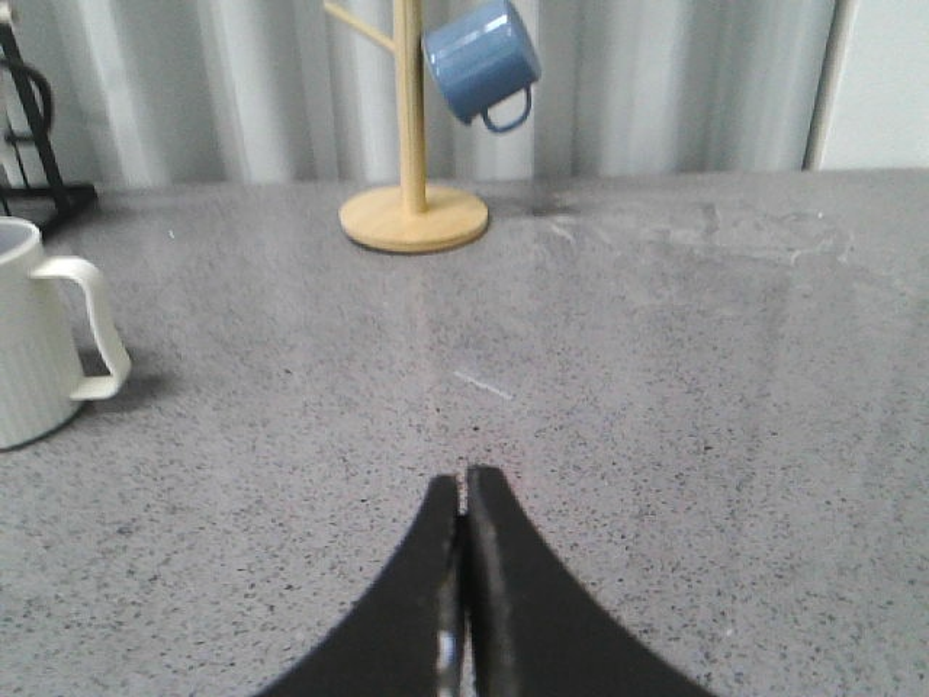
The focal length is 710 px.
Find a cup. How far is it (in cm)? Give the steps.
Pixel: (482, 58)
Endpoints: (443, 94), (534, 48)
Size in pixels = sqrt((534 - 443)**2 + (94 - 48)**2) = 102 px
Physical size ~ 7.6 cm
Distance = focal length * physical size / size in pixels = 710 * 7.6 / 102 = 52.9 cm
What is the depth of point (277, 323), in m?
0.476
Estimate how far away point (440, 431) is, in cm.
36.7
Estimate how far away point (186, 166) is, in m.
0.749
